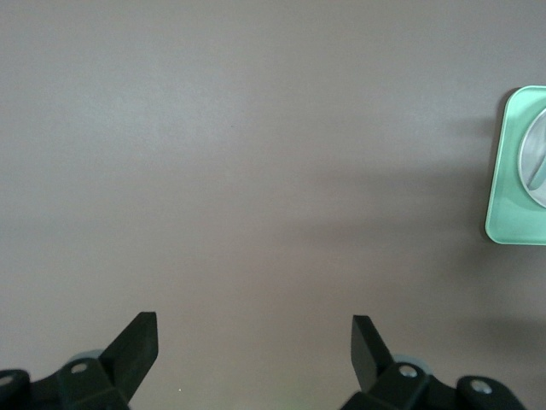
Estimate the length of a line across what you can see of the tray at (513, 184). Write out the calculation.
Physical size: about 25.9 cm
Edges: (515, 91), (515, 243)
Size in the image = 243 - 91 = 152 px
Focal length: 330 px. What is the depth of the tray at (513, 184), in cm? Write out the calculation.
Distance = focal length * physical size / size in the image = 330 * 25.9 / 152 = 56.2 cm
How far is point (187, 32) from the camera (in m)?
0.511
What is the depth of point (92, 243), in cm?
57.5
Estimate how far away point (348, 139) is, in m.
0.548
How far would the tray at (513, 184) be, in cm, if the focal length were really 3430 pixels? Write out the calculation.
Distance = focal length * physical size / size in the image = 3430 * 25.9 / 152 = 584.5 cm
